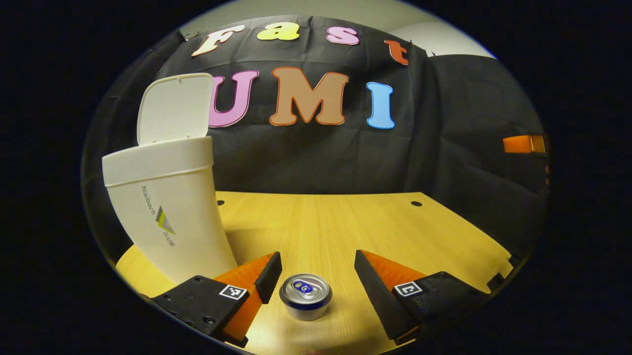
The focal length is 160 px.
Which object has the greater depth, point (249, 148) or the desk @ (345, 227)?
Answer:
Point (249, 148).
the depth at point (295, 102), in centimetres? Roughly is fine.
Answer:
Around 56 centimetres.
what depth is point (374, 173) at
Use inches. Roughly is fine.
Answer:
Around 28 inches.
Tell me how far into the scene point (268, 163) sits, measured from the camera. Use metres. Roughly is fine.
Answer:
Around 0.65 metres.
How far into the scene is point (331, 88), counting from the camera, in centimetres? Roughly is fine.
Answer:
Around 56 centimetres.
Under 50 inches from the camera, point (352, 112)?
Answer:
Yes.
